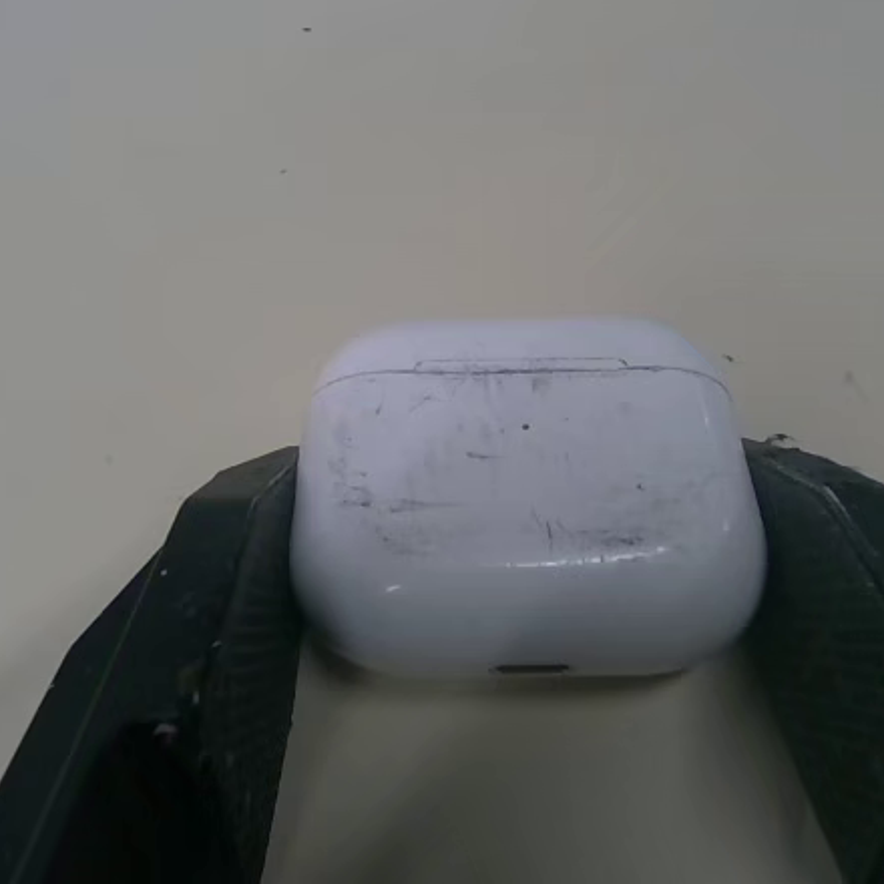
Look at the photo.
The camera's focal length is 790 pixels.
How wide is the earbud case from the gripper's point of view? No need to be exact. Looks like 5 cm.
Please report the distance between the lens and the earbud case. No need to be exact. Roughly 8 cm from the viewpoint.
